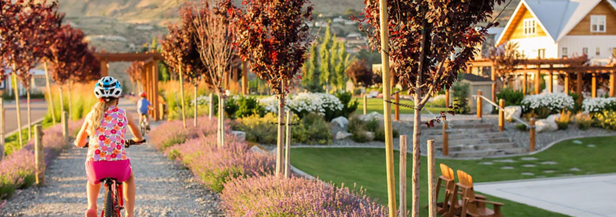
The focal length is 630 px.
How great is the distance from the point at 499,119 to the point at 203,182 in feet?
44.7

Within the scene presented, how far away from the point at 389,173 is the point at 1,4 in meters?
6.35

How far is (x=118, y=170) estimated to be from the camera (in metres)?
5.76

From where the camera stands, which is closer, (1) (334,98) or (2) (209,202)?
(2) (209,202)

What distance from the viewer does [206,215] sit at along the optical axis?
8.53 meters

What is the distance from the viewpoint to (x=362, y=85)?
51490mm

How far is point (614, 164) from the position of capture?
52.2 ft

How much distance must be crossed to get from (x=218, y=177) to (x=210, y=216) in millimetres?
1594

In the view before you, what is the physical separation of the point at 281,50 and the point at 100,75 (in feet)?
83.8

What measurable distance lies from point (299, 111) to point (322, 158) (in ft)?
15.4

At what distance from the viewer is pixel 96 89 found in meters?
5.78

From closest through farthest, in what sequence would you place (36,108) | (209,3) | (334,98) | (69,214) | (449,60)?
(449,60) → (69,214) → (209,3) → (334,98) → (36,108)

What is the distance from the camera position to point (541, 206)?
1042cm

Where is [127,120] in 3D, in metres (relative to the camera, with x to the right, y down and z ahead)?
(-1.68, 0.11, 5.91)

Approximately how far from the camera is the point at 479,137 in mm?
19939

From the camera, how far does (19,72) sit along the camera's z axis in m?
16.9

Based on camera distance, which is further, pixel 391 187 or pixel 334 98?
pixel 334 98

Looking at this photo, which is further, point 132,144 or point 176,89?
point 176,89

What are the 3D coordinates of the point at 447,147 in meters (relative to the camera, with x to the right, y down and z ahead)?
(3.99, 1.12, 18.01)

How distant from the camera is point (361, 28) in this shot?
5.74m

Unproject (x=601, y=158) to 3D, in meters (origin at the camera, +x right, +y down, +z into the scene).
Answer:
(7.92, 1.35, 16.91)

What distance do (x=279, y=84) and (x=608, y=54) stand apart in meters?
38.5

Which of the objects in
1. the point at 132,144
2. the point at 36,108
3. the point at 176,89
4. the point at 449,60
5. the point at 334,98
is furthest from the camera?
the point at 36,108
